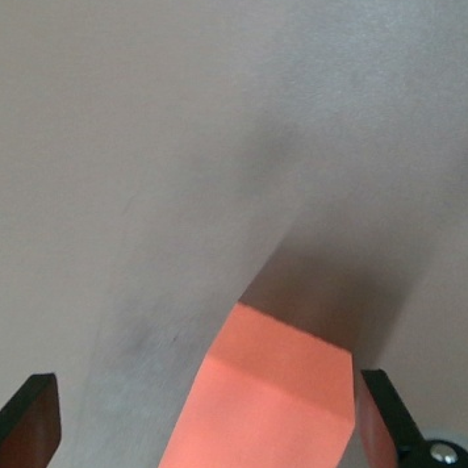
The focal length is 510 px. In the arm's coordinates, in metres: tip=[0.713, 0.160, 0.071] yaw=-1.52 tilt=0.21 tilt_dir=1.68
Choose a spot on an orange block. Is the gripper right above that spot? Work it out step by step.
Orange block: pixel (263, 427)
Spot straight below the gripper: (254, 298)
Gap right in the picture ≈ 0.015 m
Gap up in the picture ≈ -0.026 m
Picture right, in the arm's axes = (cos(yaw), sin(yaw)) = (cos(-1.52), sin(-1.52)) = (0.051, -0.999)
Picture up, in the arm's axes = (-sin(yaw), cos(yaw)) = (0.999, 0.051)
Move = gap right * picture right + gap up * picture up = 0.015 * (0.051, -0.999) + (-0.026) * (0.999, 0.051) = (-0.025, -0.016) m
Target = tip + move = (0.713, 0.160) + (-0.025, -0.016) = (0.688, 0.144) m
Length of the move = sqrt((-0.025)^2 + (-0.016)^2) = 0.030 m
Lined up (within 0.02 m)? 0.030 >= 0.02, so no
